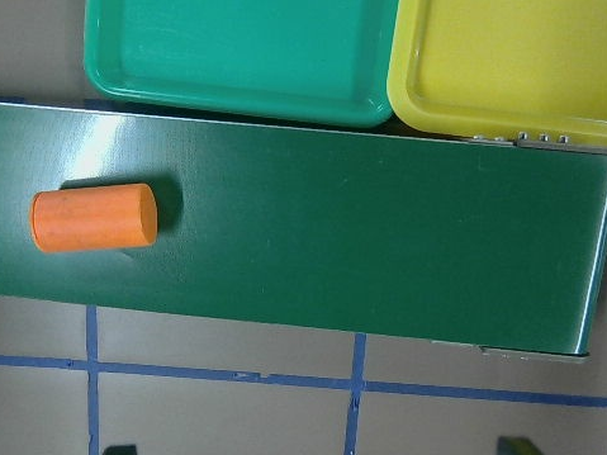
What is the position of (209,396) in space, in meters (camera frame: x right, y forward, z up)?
(-0.087, 0.541, -0.157)

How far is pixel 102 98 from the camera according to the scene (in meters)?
0.493

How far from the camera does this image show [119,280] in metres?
0.446

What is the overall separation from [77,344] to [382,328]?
0.931 feet

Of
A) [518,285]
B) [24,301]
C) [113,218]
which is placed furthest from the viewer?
[24,301]

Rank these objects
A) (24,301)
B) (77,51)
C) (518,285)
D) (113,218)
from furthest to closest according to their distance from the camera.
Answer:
(24,301)
(77,51)
(518,285)
(113,218)

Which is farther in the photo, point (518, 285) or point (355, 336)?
point (355, 336)

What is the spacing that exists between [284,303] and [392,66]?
0.650 feet

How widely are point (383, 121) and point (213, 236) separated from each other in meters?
0.161

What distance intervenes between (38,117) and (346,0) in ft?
0.833

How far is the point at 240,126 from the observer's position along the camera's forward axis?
0.426 m

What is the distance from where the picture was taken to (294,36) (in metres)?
0.480

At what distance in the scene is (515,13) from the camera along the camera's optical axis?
475 mm

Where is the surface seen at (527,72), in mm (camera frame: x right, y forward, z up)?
(178, 483, 123)

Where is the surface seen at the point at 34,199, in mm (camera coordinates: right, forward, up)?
(-194, 417, 20)

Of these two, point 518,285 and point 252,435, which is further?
point 252,435

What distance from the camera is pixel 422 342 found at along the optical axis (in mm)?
527

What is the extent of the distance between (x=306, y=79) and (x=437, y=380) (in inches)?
11.37

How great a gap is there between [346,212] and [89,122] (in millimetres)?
200

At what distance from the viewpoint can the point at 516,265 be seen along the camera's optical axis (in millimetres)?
438

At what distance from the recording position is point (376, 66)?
1.575 feet

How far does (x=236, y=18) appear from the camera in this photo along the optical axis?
47.9cm

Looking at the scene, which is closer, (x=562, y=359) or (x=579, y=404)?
(x=562, y=359)
